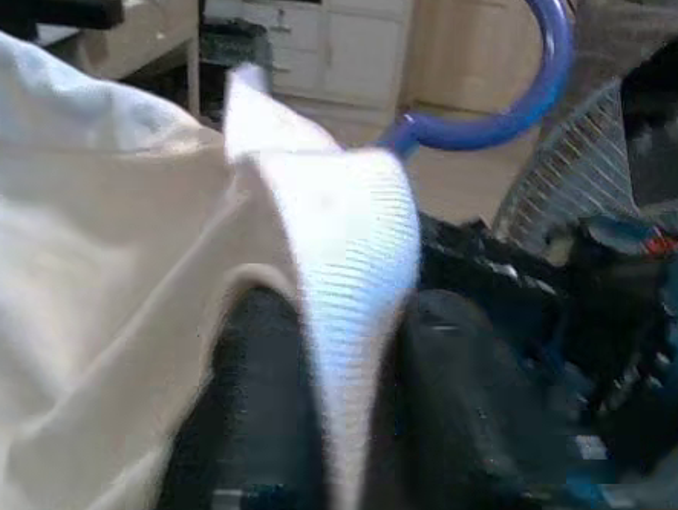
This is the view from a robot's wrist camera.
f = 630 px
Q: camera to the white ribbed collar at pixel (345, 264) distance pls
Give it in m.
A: about 0.079 m
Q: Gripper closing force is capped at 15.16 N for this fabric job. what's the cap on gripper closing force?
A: 15.16 N
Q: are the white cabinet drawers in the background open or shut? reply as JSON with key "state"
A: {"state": "shut"}
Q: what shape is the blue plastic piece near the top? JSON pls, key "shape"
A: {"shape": "curved hook"}
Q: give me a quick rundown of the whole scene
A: Two dark gripper fingers are at a pale fabric item with a white ribbed band between them. A curved blue plastic piece is behind it, with a grey slatted or mesh basket-like object and dark clutter on the right. White cabinets and a light floor are in the background.
